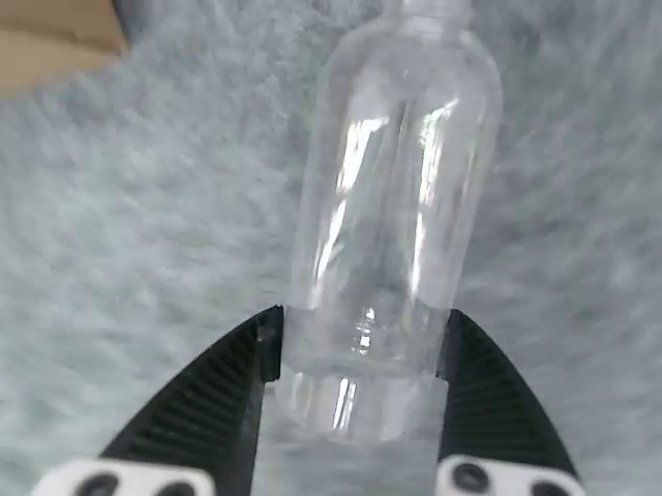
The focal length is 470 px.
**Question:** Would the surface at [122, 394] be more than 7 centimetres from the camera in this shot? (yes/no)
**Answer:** Yes

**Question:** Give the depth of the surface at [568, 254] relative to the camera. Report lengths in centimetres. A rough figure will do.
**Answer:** 14 centimetres

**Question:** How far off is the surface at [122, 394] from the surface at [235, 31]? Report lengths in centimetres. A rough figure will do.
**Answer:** 13 centimetres

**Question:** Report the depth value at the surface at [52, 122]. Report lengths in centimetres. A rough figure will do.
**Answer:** 14 centimetres

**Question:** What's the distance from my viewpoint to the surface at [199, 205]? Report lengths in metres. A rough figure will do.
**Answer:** 0.14 metres

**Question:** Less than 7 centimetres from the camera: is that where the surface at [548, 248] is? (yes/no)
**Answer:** No

